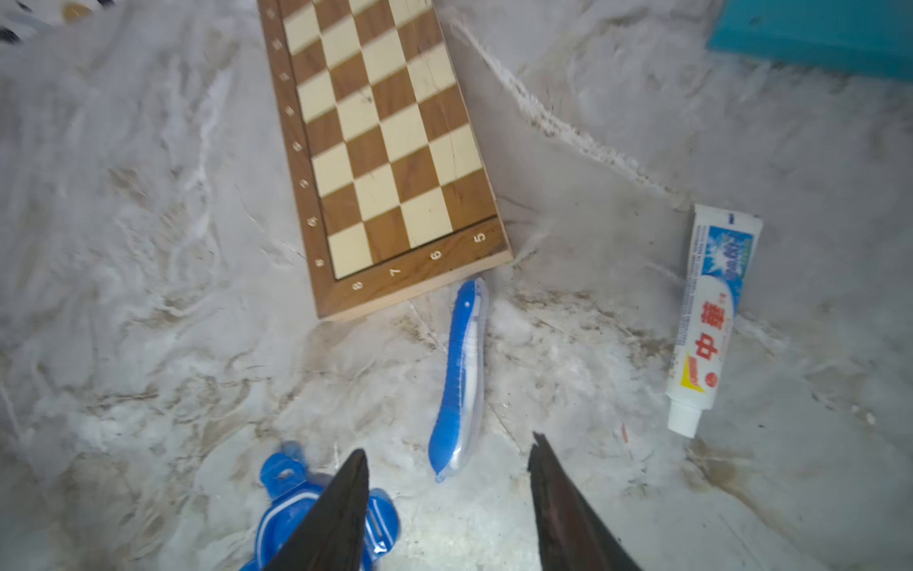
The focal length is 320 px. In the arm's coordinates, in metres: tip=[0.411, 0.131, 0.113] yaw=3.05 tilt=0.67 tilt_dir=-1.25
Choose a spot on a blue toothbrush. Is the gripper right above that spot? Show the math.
Blue toothbrush: at (459, 376)
Where the gripper would land: (503, 401)
Offset right in the image ≈ -0.022 m
Offset up in the image ≈ 0.014 m
Image right, in the arm's axes = (cos(yaw), sin(yaw)) = (cos(3.05), sin(3.05)) = (-0.996, 0.091)
Image up, in the arm's axes = (-sin(yaw), cos(yaw)) = (-0.091, -0.996)
Move = offset right · image right + offset up · image up = -0.022 · (-0.996, 0.091) + 0.014 · (-0.091, -0.996) = (0.021, -0.016) m
Goal = tip + move = (0.411, 0.131) + (0.021, -0.016) = (0.432, 0.115) m
Length of the move = √(0.021² + (-0.016)²) = 0.026 m
Lined up (within 0.02 m)? 0.026 ≥ 0.02, so no
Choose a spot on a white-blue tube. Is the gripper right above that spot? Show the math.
White-blue tube: at (711, 317)
Where the gripper would land: (503, 401)
Offset right in the image ≈ 0.099 m
Offset up in the image ≈ 0.043 m
Image right, in the arm's axes = (cos(yaw), sin(yaw)) = (cos(3.05), sin(3.05)) = (-0.996, 0.091)
Image up, in the arm's axes = (-sin(yaw), cos(yaw)) = (-0.091, -0.996)
Move = offset right · image right + offset up · image up = 0.099 · (-0.996, 0.091) + 0.043 · (-0.091, -0.996) = (-0.103, -0.034) m
Goal = tip + move = (0.411, 0.131) + (-0.103, -0.034) = (0.308, 0.097) m
Length of the move = √((-0.103)² + (-0.034)²) = 0.108 m
Lined up (within 0.02 m)? 0.108 ≥ 0.02, so no
